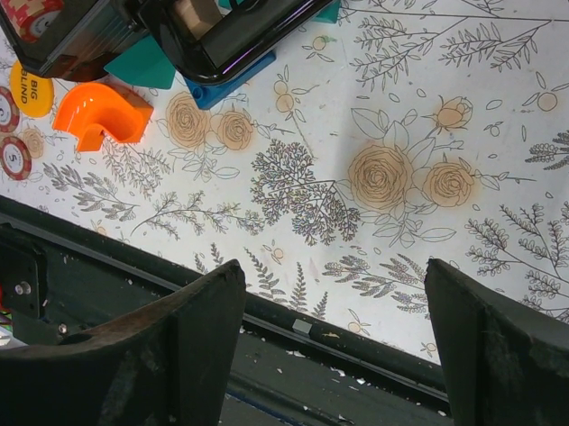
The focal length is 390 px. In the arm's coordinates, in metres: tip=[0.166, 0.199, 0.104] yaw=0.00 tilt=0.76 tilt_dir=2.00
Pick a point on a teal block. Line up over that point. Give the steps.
Teal block: pixel (326, 17)
Spot straight below the gripper: (397, 219)
Gap right in the picture ≈ -0.043 m
Gap up in the picture ≈ 0.120 m
Picture right, in the arm's axes = (cos(yaw), sin(yaw)) = (cos(0.00), sin(0.00)) = (1.000, 0.000)
Picture up, in the arm's axes = (-sin(yaw), cos(yaw)) = (0.000, 1.000)
Move = gap right × picture right + gap up × picture up = -0.043 × (1.000, 0.000) + 0.120 × (0.000, 1.000) = (-0.043, 0.120) m
New position = tip + move = (0.166, 0.199) + (-0.043, 0.120) = (0.123, 0.319) m
Distance to move = √((-0.043)² + 0.120²) = 0.127 m
Lined up before moving (within 0.02 m)? 0.127 ≥ 0.02, so no
